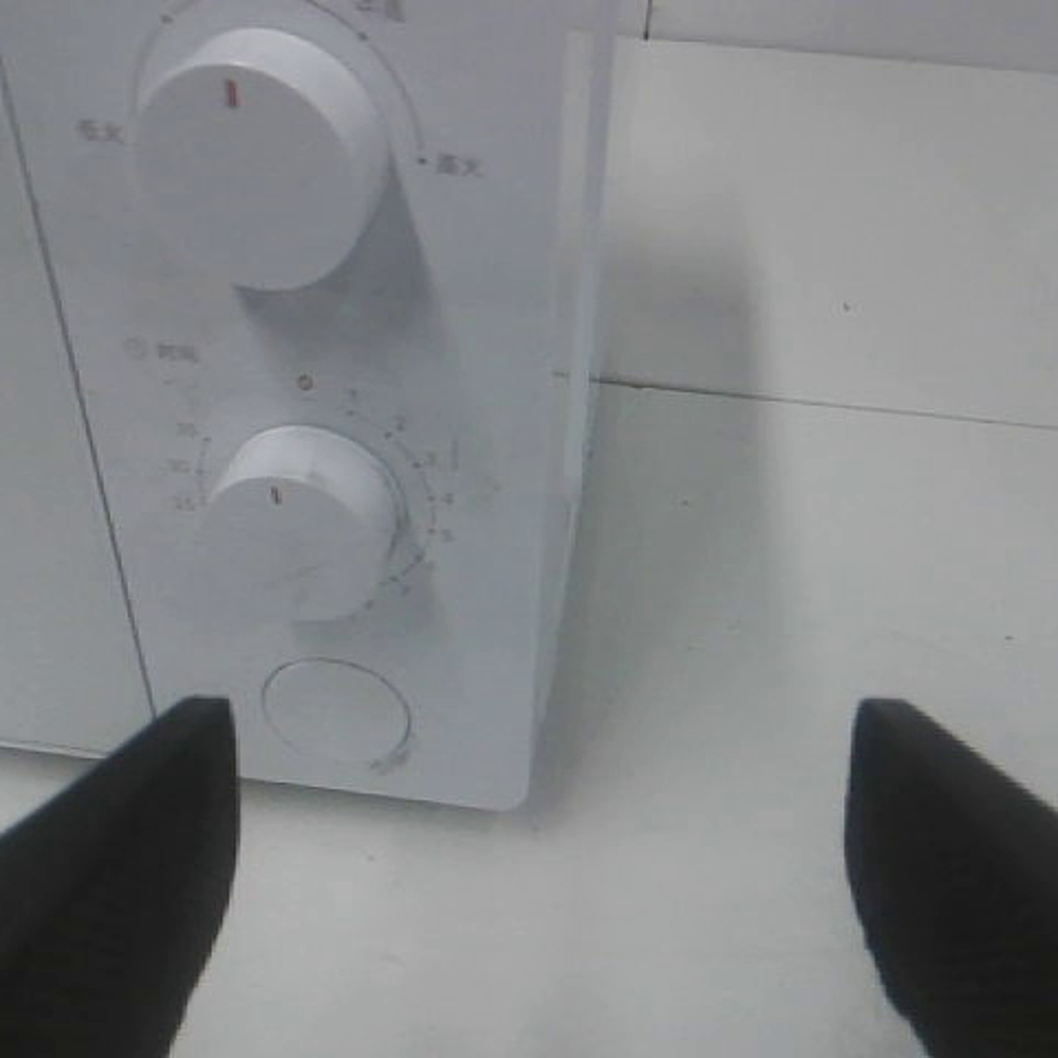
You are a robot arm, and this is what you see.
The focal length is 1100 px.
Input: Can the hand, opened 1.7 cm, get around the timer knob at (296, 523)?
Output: No.
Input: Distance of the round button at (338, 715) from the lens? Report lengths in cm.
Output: 26.1
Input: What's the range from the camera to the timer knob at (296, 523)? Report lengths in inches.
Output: 8.2
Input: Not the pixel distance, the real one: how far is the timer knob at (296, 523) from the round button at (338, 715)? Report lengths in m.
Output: 0.072
